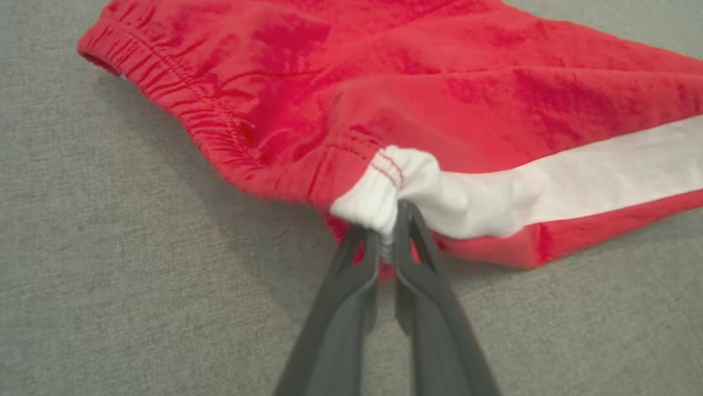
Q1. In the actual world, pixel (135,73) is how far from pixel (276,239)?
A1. 9.3 centimeters

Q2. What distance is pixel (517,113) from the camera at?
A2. 19.6 centimeters

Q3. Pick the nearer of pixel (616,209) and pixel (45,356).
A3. pixel (45,356)

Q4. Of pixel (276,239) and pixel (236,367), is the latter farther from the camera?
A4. no

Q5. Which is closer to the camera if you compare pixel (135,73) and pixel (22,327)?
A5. pixel (22,327)

